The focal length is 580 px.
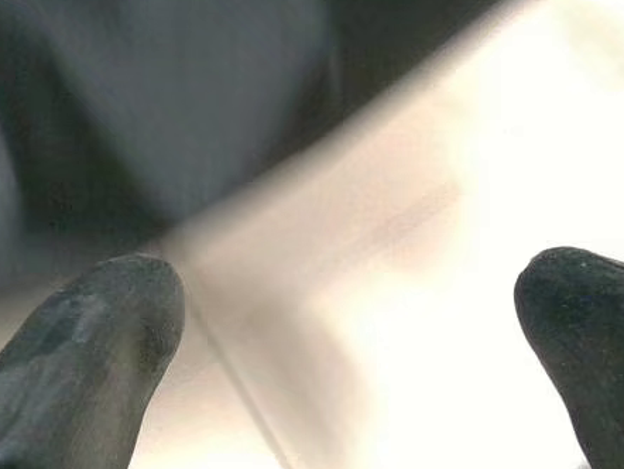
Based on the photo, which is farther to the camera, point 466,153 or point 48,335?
point 466,153

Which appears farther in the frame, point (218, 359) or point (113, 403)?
point (218, 359)

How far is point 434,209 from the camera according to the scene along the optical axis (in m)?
0.810

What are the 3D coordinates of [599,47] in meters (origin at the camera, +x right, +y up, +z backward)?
(0.417, 0.271, -0.835)

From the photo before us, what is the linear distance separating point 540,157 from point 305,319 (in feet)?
1.351

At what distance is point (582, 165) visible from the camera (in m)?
0.821

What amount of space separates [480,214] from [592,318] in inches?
29.88

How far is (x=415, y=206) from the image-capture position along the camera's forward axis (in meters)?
0.824

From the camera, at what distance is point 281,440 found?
69.5cm

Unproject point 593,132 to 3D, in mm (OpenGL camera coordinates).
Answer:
(408, 148, -832)

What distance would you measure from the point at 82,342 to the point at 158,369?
2.5cm

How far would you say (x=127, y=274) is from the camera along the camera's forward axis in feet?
0.273

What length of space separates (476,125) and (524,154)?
81 millimetres

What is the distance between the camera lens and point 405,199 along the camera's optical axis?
32.27 inches

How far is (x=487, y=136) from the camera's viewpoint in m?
0.842

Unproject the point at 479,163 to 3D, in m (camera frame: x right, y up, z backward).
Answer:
(0.242, 0.102, -0.831)

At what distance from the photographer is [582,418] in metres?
0.082

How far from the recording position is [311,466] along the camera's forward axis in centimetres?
66.1
